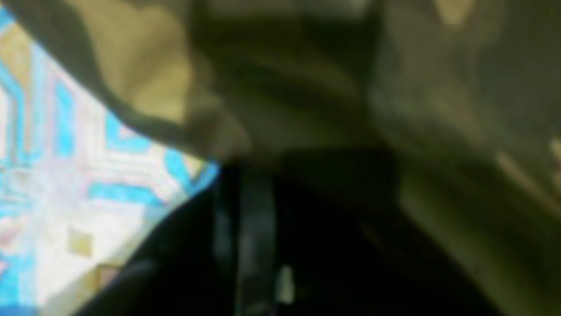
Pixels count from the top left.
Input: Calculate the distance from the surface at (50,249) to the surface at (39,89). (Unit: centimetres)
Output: Close to 4.3 cm.
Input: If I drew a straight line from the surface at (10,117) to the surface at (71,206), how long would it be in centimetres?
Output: roughly 2.9 cm
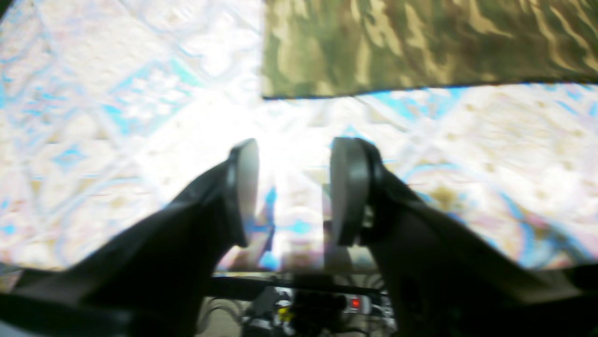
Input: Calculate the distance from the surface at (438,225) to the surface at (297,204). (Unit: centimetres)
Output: Close to 12.8 cm.
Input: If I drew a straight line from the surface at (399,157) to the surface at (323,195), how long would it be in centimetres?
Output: roughly 6.5 cm
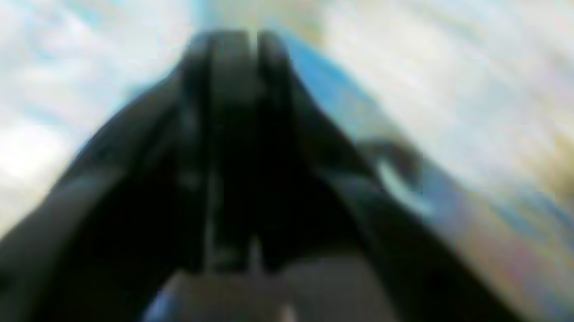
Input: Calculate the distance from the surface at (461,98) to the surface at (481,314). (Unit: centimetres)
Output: Close to 9.9 cm.
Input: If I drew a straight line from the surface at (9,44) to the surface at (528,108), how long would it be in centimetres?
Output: roughly 14.9 cm
